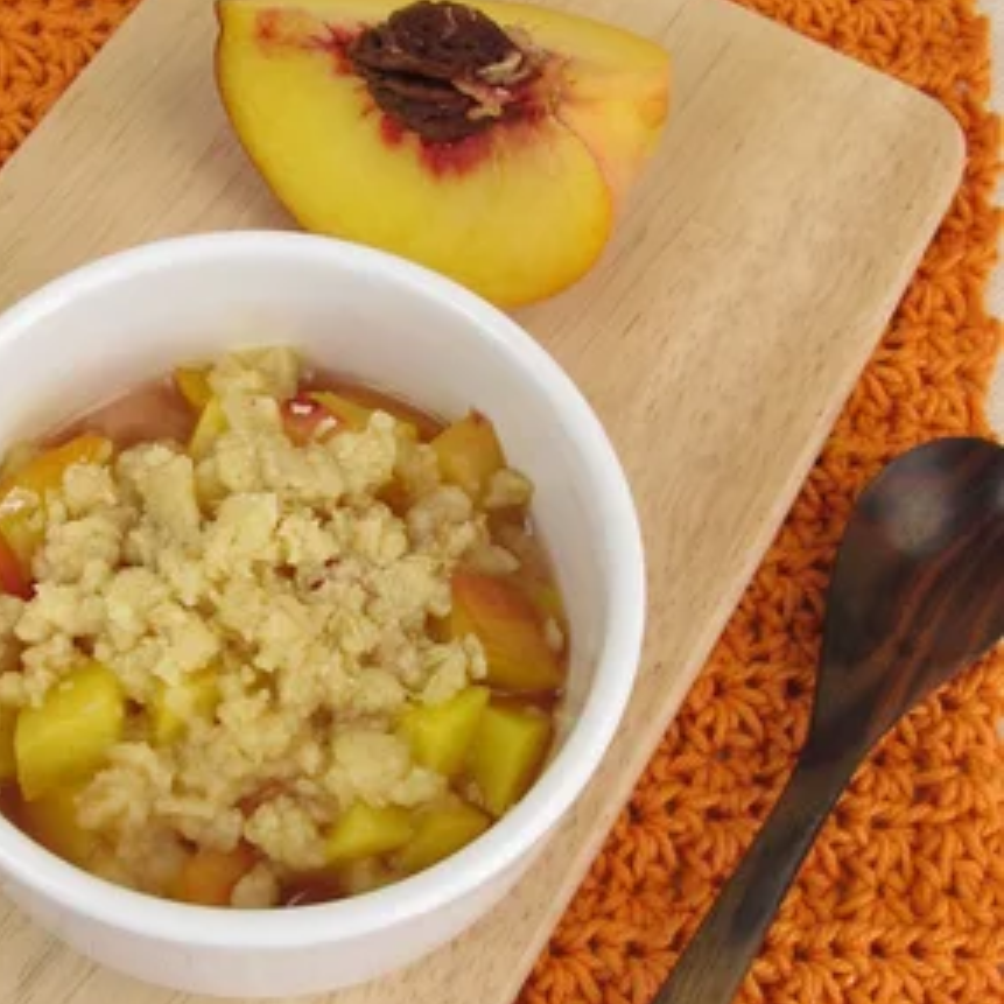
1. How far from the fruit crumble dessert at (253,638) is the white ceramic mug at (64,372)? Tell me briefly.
Around 5.3 cm.
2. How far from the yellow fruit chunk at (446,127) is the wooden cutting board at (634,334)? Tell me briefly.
Around 4.6 cm.
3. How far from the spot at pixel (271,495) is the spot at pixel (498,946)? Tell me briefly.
Around 7.6 cm.
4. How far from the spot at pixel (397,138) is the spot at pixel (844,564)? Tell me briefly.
Around 9.7 cm.
